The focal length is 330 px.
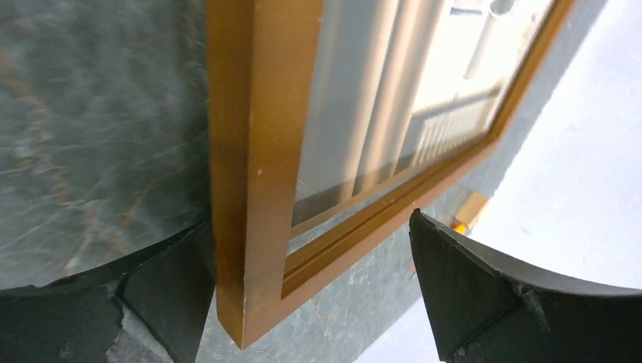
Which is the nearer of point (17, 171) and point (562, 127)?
point (17, 171)

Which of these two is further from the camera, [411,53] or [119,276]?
[411,53]

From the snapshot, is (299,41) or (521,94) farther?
(521,94)

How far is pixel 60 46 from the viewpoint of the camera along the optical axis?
0.080m

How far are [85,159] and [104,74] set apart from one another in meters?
0.027

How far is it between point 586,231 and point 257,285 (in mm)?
641

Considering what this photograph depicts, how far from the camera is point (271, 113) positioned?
0.291ft

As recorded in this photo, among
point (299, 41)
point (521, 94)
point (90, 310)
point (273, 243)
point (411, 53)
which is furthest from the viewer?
point (521, 94)

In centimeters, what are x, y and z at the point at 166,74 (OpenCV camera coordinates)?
(-4.7, -3.4, 10.1)

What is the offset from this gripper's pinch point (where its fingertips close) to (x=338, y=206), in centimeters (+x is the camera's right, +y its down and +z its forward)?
(1.3, -0.2, 5.3)

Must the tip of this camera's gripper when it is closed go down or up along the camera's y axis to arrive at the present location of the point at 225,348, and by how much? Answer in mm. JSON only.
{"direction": "down", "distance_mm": 96}

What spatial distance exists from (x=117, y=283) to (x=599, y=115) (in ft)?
2.091

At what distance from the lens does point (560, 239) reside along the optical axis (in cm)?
58.5

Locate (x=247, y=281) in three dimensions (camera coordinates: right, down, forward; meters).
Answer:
(-0.026, 0.037, 0.121)

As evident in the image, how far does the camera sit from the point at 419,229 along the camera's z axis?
0.438 feet

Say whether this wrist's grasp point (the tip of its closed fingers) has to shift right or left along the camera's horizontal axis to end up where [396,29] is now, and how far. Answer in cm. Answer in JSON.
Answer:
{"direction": "right", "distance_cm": 3.8}

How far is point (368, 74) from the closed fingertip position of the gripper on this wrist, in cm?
7.5

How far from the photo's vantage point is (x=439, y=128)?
0.846 feet

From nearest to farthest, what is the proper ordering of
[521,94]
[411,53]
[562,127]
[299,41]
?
[299,41], [411,53], [521,94], [562,127]

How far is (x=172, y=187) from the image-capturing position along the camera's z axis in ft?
0.408

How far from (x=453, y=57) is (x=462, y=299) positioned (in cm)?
17.4

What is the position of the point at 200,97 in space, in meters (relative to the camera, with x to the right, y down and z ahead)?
(-0.041, -0.029, 0.112)

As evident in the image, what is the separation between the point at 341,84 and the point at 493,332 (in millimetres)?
113

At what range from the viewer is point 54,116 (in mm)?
87

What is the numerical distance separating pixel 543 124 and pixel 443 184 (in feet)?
1.227

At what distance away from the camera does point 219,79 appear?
88mm

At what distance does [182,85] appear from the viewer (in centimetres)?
10.6
